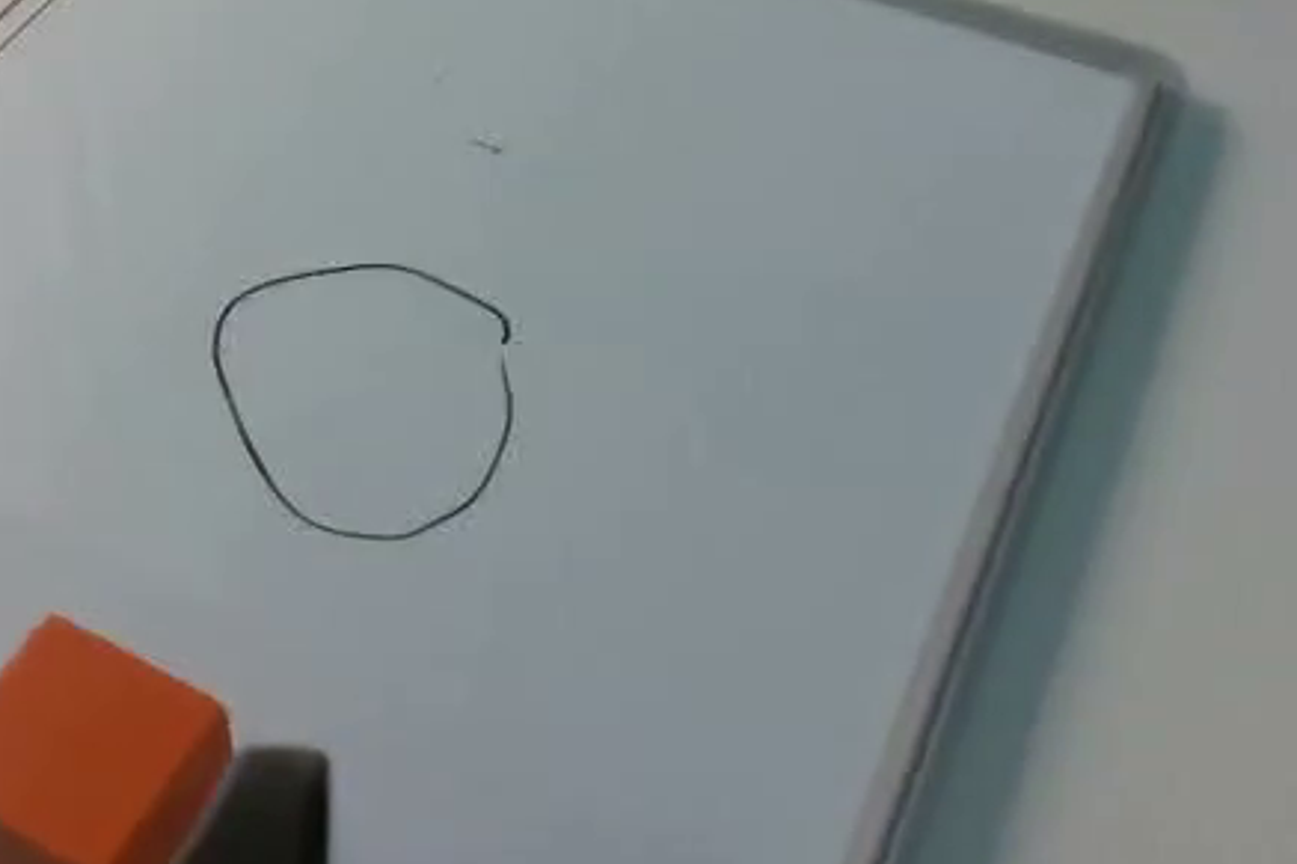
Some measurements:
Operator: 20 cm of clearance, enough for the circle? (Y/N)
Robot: Y.
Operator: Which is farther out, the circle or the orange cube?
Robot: The circle.
